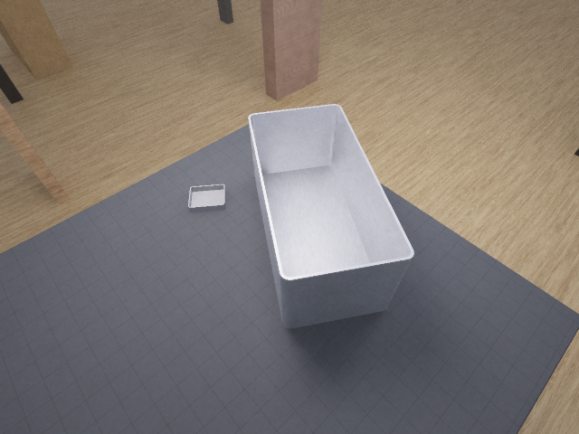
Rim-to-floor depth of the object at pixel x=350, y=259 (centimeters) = 15.0
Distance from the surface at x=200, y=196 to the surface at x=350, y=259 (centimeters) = 32.6
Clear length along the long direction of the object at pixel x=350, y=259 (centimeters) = 33.9
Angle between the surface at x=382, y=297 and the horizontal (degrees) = 90
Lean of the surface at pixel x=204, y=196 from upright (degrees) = 90
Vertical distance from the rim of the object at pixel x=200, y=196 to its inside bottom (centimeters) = 1.4
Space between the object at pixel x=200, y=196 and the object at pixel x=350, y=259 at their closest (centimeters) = 6.4
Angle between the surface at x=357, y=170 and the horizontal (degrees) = 90
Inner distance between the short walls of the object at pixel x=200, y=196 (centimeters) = 6.7
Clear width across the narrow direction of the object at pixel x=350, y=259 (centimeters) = 16.6
